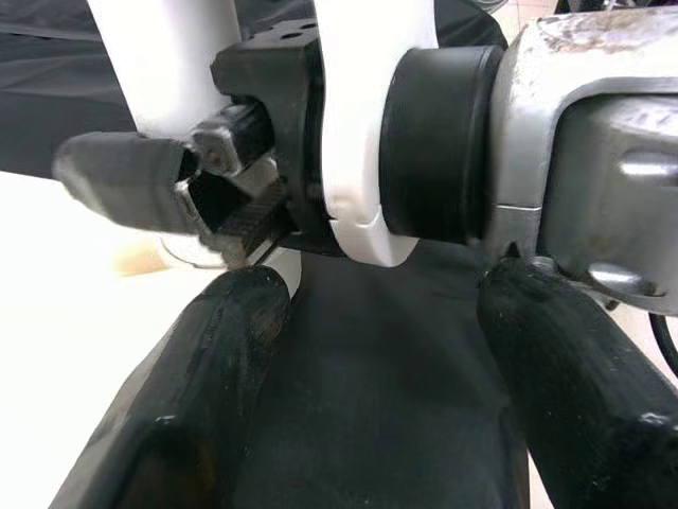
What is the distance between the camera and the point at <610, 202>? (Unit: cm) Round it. 8 cm
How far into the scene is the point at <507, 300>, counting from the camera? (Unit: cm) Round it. 8 cm
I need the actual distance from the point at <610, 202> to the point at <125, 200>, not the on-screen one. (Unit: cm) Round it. 11 cm
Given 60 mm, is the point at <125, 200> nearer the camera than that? no
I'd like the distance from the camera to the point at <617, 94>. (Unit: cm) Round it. 7 cm
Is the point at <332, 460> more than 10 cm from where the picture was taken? yes
